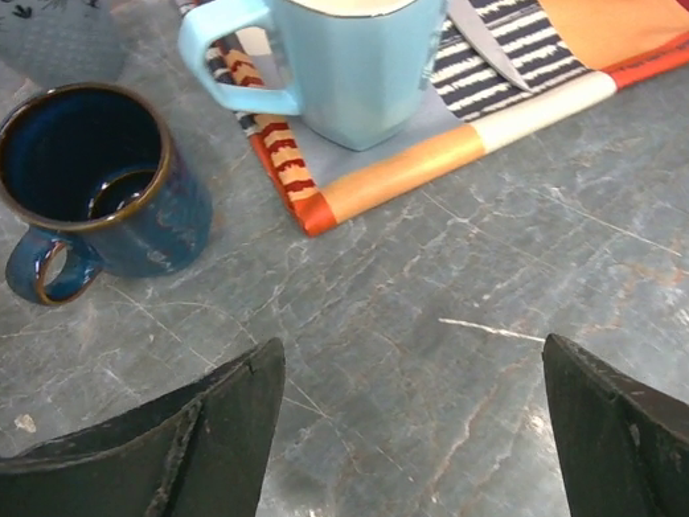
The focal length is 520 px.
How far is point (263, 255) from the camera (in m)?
0.272
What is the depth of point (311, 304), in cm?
26.7
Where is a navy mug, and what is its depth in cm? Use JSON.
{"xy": [89, 167], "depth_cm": 23.5}
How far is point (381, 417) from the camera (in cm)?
25.4
